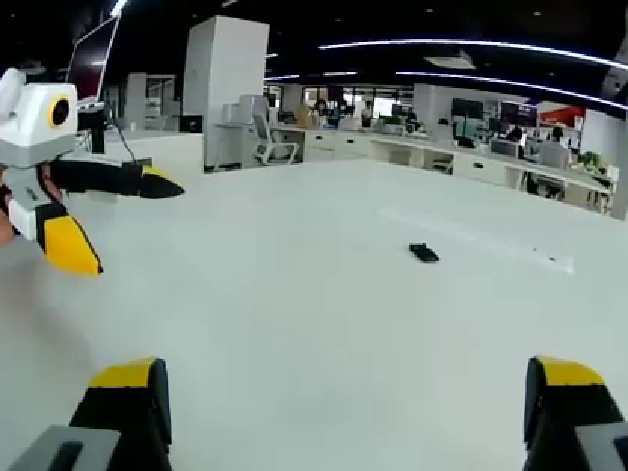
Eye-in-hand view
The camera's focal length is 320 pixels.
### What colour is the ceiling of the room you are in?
Black

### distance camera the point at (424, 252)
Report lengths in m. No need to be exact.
0.33 m or so.

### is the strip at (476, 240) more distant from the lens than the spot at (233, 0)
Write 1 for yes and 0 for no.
0

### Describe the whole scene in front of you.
A white tabletop fills most of my view, with a small black object and a clear strip lying on it. Another gripper with yellow-tipped fingers reaches in from the left, and the tips of my own gripper show at the bottom. Behind the table is an open office with desks, chairs, monitors and a few people under a dark ceiling with bright strip lights.

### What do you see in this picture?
I see a small dark item and a transparent strip on a white table, with a second gripper at the left and an office in the background.

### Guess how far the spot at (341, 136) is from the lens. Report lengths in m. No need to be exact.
Approximately 2.82 m.

